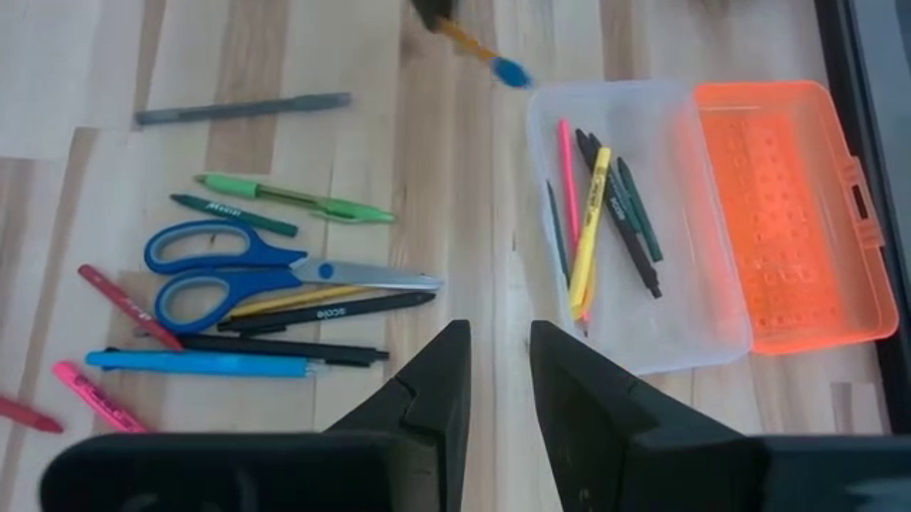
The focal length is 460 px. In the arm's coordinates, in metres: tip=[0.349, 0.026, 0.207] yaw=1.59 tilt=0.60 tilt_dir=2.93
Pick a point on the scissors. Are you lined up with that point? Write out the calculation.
Scissors: pixel (242, 270)
Going straight down, the gripper lands at: (423, 355)
Gap right in the image ~ -0.123 m
Gap up in the image ~ 0.055 m
Image right, in the arm's axes = (cos(yaw), sin(yaw)) = (cos(1.59), sin(1.59)) = (-0.019, 1.000)
Image up, in the arm's axes = (-sin(yaw), cos(yaw)) = (-1.000, -0.019)
Move = gap right * image right + gap up * image up = -0.123 * (-0.019, 1.000) + 0.055 * (-1.000, -0.019) = (-0.053, -0.124) m
Goal = tip + move = (0.349, 0.026) + (-0.053, -0.124) = (0.296, -0.098) m
Length of the move = sqrt((-0.053)**2 + (-0.124)**2) = 0.135 m
Lined up (within 0.02 m)? 0.135 >= 0.02, so no
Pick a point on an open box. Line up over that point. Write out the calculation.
Open box: pixel (639, 241)
Going straight down, the gripper lands at: (423, 355)
Gap right in the image ~ 0.168 m
Gap up in the image ~ 0.089 m
Image right, in the arm's axes = (cos(yaw), sin(yaw)) = (cos(1.59), sin(1.59)) = (-0.019, 1.000)
Image up, in the arm's axes = (-sin(yaw), cos(yaw)) = (-1.000, -0.019)
Move = gap right * image right + gap up * image up = 0.168 * (-0.019, 1.000) + 0.089 * (-1.000, -0.019) = (-0.092, 0.166) m
Goal = tip + move = (0.349, 0.026) + (-0.092, 0.166) = (0.257, 0.192) m
Length of the move = sqrt((-0.092)**2 + 0.166**2) = 0.190 m
Lined up to begin with (within 0.02 m)? 0.190 >= 0.02, so no
